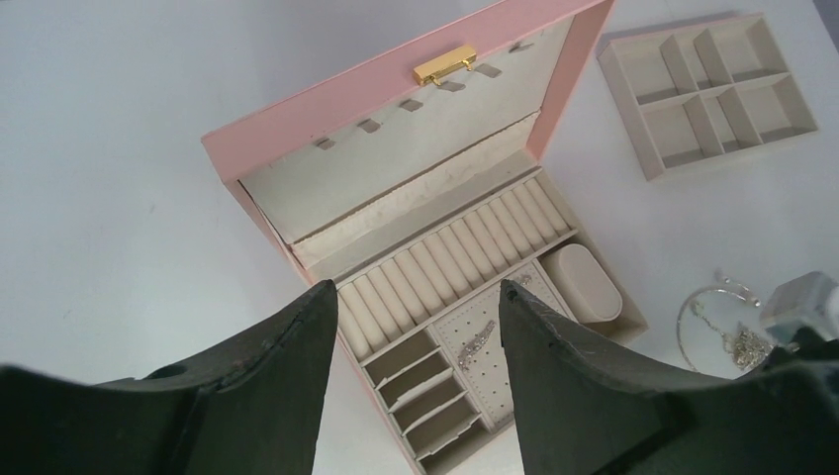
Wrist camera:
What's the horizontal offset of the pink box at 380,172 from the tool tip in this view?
25mm to the left
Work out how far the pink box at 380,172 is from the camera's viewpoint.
roughly 278mm
